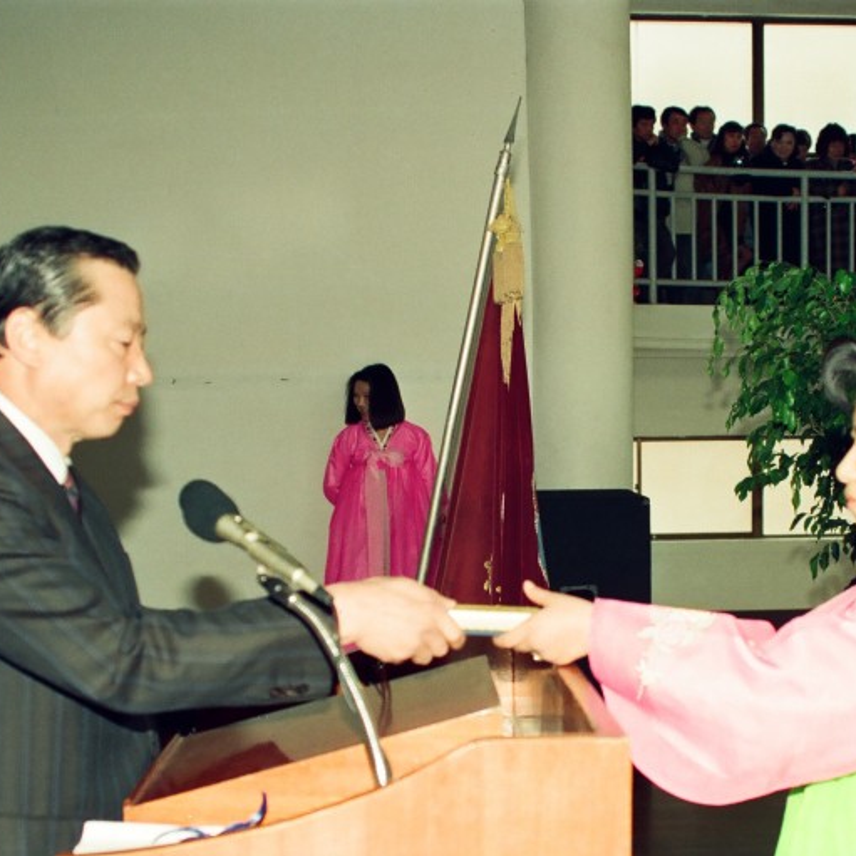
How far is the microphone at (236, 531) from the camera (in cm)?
120.7
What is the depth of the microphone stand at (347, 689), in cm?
122.9
